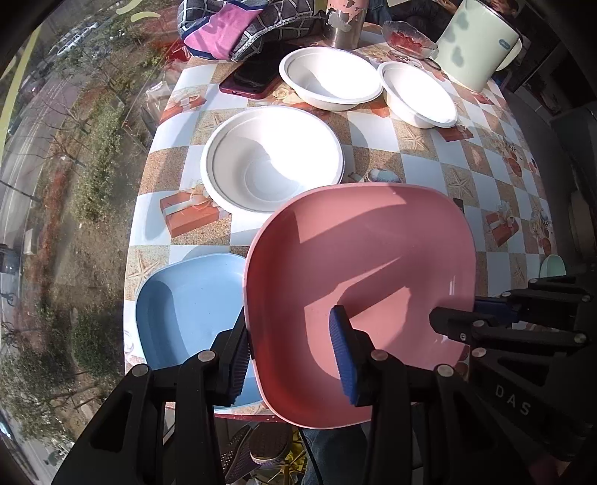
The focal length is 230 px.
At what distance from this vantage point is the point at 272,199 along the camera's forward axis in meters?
0.23

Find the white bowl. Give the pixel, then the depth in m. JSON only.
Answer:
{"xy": [271, 159], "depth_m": 0.234}

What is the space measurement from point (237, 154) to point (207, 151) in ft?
0.13

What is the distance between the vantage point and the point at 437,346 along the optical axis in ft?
0.41

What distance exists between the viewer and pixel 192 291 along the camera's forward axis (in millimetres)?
202

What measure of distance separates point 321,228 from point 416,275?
0.07 m

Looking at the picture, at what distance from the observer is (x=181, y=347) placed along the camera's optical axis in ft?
0.63

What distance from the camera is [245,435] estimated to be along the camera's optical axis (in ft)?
1.70

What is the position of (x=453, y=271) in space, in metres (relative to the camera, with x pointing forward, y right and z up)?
(0.120, 0.102, -0.011)

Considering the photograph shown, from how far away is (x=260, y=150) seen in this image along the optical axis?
0.23 meters

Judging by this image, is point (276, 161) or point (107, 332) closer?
point (276, 161)

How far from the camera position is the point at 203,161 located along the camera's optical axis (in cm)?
18.4

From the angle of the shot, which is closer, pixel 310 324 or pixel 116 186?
pixel 310 324

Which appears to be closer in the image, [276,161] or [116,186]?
[276,161]

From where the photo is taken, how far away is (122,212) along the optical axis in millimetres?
805

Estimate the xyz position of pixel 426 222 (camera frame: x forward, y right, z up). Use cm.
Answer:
(11.7, 7.7, 1.9)

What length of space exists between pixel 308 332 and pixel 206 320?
0.382 ft

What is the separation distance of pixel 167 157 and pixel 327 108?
0.20m
